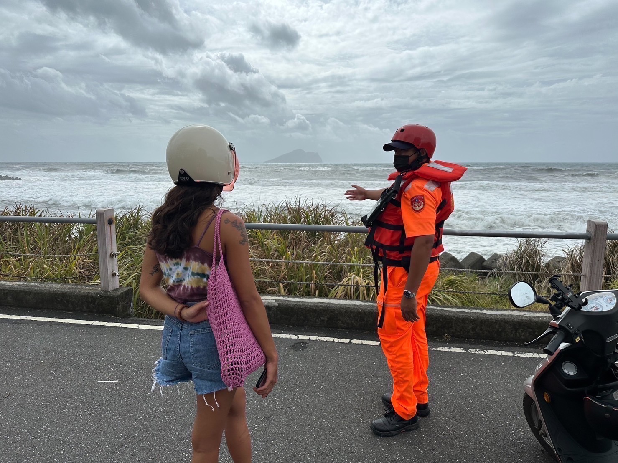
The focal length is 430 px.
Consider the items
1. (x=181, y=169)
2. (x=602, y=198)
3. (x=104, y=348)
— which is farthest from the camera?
(x=602, y=198)

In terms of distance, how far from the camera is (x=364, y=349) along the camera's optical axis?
4109mm

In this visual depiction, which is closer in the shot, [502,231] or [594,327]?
[594,327]

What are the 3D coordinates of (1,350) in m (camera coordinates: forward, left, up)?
(4.05, 2.92, -1.13)

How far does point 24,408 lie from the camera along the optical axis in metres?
3.10

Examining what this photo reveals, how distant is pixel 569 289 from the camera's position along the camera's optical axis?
83.9 inches

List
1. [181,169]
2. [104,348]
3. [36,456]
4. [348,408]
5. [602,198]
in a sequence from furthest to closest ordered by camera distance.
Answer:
1. [602,198]
2. [104,348]
3. [348,408]
4. [36,456]
5. [181,169]

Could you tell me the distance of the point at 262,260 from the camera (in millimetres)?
5414

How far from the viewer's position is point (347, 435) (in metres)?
2.82

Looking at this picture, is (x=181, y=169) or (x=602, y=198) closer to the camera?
(x=181, y=169)

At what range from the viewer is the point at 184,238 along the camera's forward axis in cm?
171

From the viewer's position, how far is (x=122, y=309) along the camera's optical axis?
4.98 m

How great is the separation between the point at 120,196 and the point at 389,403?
2421cm

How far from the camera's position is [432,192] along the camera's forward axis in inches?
99.7

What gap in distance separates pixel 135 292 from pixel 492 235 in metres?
4.43

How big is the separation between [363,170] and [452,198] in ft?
171

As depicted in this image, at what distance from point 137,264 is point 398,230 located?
4.84 m

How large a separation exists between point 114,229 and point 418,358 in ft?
12.7

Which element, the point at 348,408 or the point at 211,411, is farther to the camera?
the point at 348,408

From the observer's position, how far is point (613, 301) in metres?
2.00

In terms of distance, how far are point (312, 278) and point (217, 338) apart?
159 inches

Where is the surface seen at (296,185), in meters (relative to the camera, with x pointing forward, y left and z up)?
(33.25, 0.97, 3.54)

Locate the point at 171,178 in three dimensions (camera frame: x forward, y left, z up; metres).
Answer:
(1.74, 0.56, 0.22)
